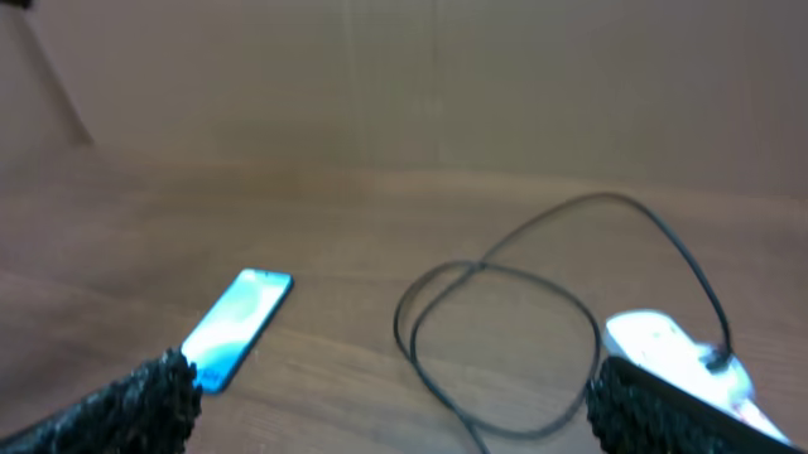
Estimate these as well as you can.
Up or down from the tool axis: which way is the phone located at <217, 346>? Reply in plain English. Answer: The gripper should go down.
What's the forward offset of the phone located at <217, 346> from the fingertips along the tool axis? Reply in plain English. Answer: That'd be 0.262 m.
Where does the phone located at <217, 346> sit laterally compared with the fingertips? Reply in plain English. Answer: 0.193 m to the left.
